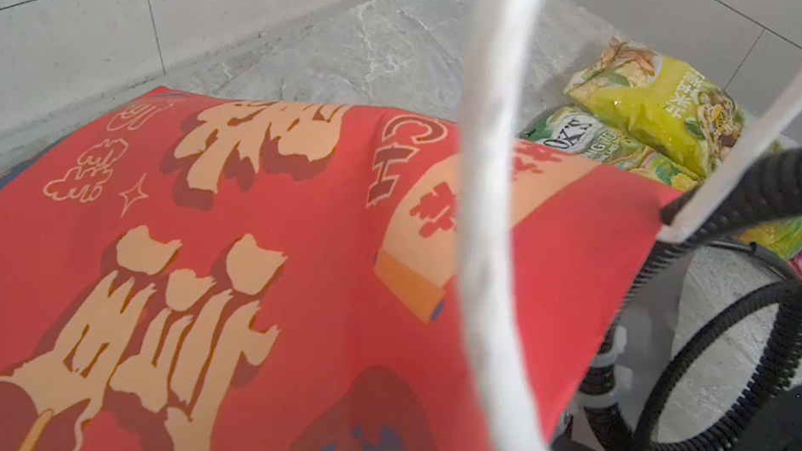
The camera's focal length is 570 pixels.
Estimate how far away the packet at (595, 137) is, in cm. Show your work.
True size ~ 12.1 cm
Opposite edges: (537, 118), (677, 164)
Size in pixels = sqrt((677 - 537)**2 + (164 - 118)**2) = 147 px
Distance from the camera = focal length * true size / size in pixels = 570 * 12.1 / 147 = 46.9 cm
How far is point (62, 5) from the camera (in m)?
0.41
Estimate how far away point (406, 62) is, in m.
0.54
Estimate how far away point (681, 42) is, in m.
0.70
